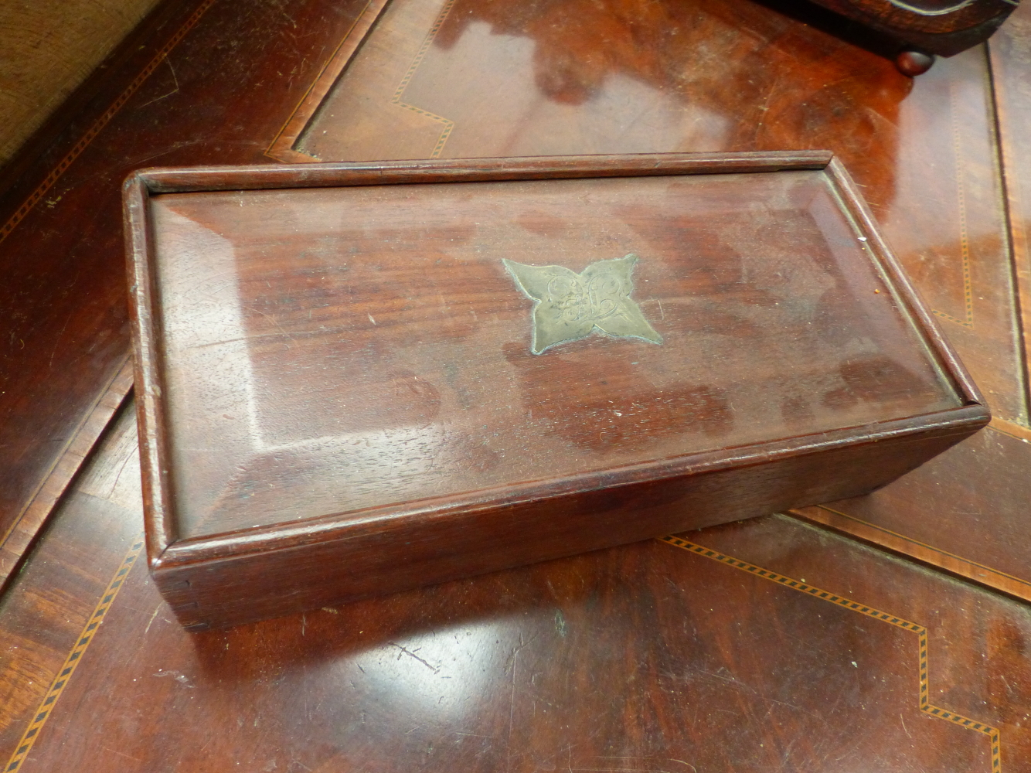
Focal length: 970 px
| direct distance the box side panel near (526,534)–the mahogany box near (509,363) (centimetres) | 4.9 |
| the engraved metal inlay distance to camera (centimetres) | 29.3 |
| less depth (point (253,28) vs the mahogany box near (509,363)) | mahogany box near (509,363) |
| range to the box side panel near (526,534) (centimetres) | 27.7 |
| greater camera distance (point (888,280), point (467,44)) | point (467,44) |
| range the engraved metal inlay near (583,301) to point (177,182) (centimetres) | 12.4 |
| camera-to-point (177,182) distance (centimetres) | 28.1 |
